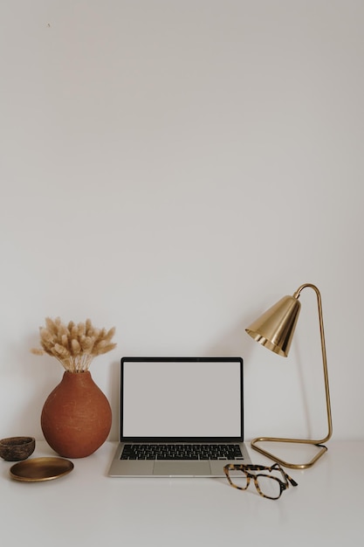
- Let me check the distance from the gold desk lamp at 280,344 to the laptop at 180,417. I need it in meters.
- about 0.29 m
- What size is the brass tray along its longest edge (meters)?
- about 0.13 m
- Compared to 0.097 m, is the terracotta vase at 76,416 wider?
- yes
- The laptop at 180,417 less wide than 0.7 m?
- yes
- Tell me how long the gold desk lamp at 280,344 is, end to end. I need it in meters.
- about 0.38 m
